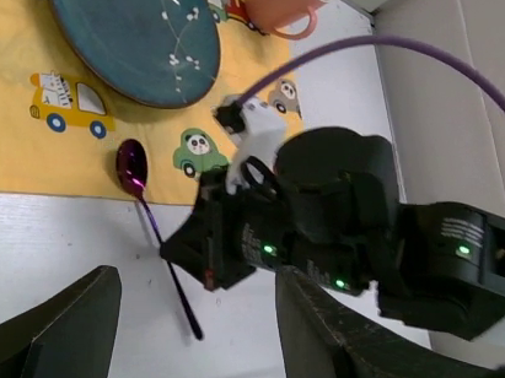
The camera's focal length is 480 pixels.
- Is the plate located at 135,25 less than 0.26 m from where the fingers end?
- No
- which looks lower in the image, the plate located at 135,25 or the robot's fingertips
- The robot's fingertips are lower in the image.
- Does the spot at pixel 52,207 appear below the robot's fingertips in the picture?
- No.
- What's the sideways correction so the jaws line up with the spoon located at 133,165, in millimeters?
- Close to 71 mm left.
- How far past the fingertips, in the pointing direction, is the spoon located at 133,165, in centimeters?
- Estimated 25.4 cm.
